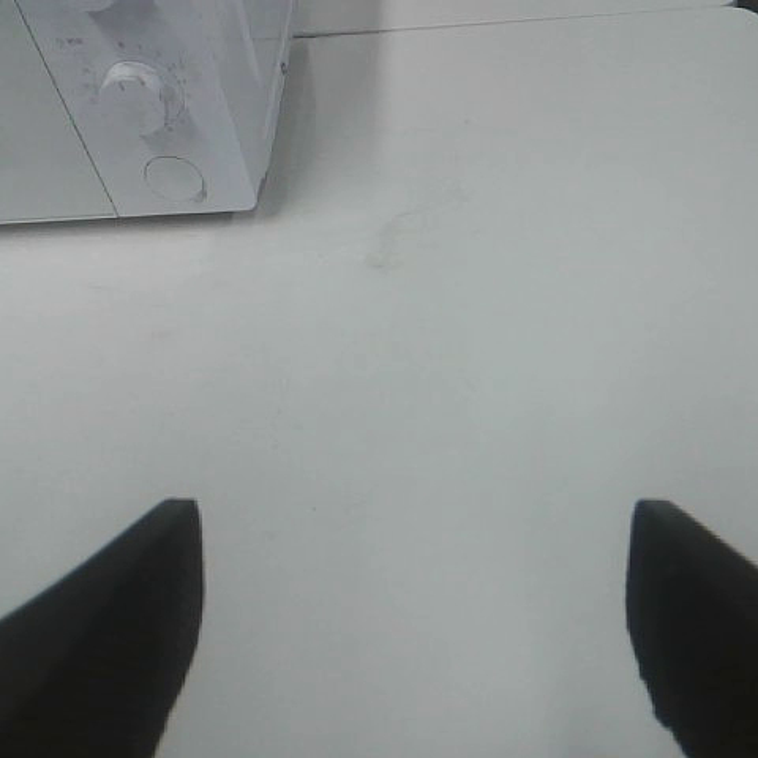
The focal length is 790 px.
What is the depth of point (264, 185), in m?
0.562
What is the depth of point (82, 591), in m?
0.088
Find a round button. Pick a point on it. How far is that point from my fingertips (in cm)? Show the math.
Where the fingertips would meet: at (418, 554), depth ~ 12.0 cm
Round button: at (172, 177), depth ~ 50.0 cm
Ahead = object depth - fingertip depth = 50.0 - 12.0 = 38.0 cm
Right of the fingertips ~ -15.4 cm
Down from the fingertips ~ -14.0 cm
Straight-line distance = sqrt(ahead**2 + right**2 + down**2) = sqrt(38.0**2 + (-15.4)**2 + (-14.0)**2) = 43.3 cm
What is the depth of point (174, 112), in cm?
46.3
